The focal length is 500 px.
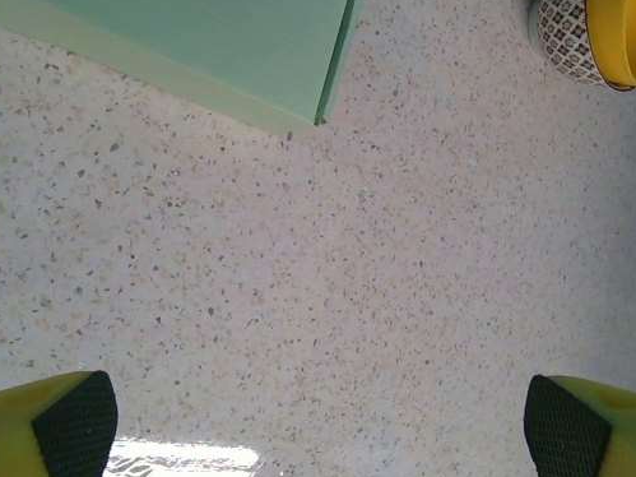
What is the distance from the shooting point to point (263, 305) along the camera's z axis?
282 millimetres

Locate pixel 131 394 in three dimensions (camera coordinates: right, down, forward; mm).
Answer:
(-92, 77, 246)

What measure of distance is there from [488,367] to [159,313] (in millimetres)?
278

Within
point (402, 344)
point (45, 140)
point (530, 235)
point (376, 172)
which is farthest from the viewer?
point (530, 235)

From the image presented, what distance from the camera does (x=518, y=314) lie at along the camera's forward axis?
0.423m

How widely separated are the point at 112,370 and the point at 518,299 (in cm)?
32.3

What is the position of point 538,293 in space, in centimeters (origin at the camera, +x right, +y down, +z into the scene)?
(19.3, 4.8, 43.7)

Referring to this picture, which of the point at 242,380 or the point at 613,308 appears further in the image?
the point at 613,308

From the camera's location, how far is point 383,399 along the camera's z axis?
1.132 ft

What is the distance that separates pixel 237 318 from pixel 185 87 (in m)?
0.125

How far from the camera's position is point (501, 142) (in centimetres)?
38.5

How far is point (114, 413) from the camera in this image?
0.313 ft

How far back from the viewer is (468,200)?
1.216ft

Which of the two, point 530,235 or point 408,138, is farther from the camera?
point 530,235

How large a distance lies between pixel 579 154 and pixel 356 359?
290 millimetres

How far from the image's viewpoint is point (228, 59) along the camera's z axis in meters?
0.210

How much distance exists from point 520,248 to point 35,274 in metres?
0.354

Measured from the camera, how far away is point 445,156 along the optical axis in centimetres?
35.1

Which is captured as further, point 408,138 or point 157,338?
point 408,138

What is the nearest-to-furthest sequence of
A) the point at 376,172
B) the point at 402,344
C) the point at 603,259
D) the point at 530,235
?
the point at 376,172, the point at 402,344, the point at 530,235, the point at 603,259

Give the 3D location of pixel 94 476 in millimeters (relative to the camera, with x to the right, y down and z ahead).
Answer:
(-40, 42, 89)

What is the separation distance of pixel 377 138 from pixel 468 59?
0.339 feet

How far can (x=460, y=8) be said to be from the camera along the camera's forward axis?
0.342 meters
